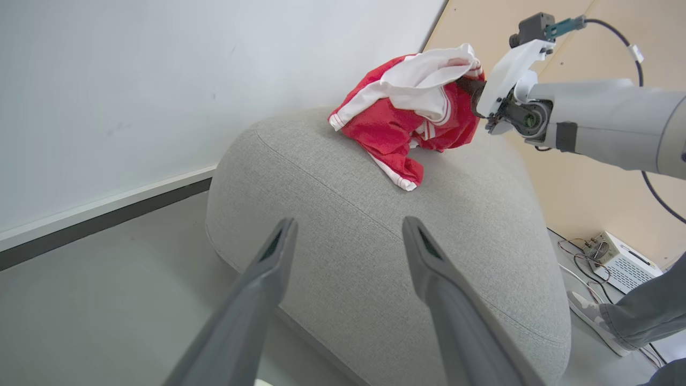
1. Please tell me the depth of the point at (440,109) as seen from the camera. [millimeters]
That's 352 mm.
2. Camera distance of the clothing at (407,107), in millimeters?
Its depth is about 358 mm.
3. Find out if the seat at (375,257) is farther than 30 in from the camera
No.
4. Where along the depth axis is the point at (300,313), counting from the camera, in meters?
Depth: 0.389 m.
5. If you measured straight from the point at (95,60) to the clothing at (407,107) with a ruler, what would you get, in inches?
approx 17.4 in
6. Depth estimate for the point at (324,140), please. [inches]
Depth: 15.0 in.
